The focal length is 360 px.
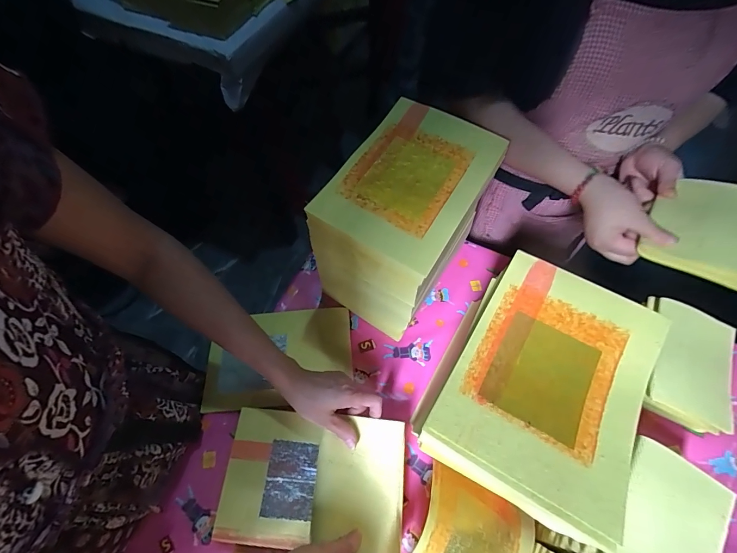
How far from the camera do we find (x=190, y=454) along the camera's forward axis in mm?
508

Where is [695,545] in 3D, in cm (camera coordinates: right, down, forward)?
(35.2, 29.0, 38.4)

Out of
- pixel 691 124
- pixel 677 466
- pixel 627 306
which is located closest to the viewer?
pixel 627 306

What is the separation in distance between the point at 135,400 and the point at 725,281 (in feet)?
2.151

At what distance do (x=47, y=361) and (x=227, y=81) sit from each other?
872 millimetres

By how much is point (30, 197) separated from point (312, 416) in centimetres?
34.8

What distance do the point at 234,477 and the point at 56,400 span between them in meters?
0.294

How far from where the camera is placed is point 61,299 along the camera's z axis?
10.44 inches

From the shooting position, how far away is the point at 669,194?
461 mm

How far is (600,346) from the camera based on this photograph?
360 mm

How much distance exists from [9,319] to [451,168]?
423 millimetres

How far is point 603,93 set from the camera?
45.3 centimetres

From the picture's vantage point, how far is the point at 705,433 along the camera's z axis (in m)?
0.510

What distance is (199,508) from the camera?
47.5 cm

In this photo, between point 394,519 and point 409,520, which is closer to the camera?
point 394,519

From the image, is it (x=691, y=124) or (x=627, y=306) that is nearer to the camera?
(x=627, y=306)

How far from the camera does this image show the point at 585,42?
414 millimetres

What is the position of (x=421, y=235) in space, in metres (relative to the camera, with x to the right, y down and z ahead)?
(0.060, -0.045, 0.402)

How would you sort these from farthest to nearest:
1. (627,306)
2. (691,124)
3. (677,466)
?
(691,124), (677,466), (627,306)

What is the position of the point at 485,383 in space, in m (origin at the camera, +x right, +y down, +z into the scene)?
(0.114, 0.104, 0.348)

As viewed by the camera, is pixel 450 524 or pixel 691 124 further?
pixel 691 124

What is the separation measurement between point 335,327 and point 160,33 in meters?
0.875

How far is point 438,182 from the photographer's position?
0.436m
